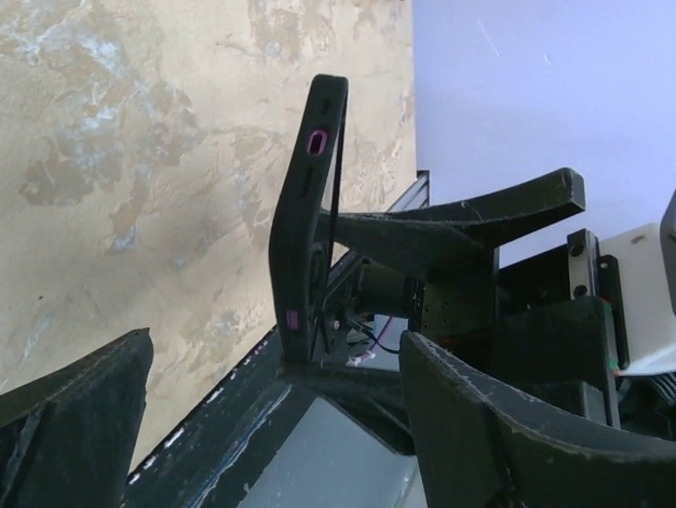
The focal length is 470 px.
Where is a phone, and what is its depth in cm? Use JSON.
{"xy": [297, 249], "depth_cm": 14.8}
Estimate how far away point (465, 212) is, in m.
0.22
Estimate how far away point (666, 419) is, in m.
0.20
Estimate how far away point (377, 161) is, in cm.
59.3
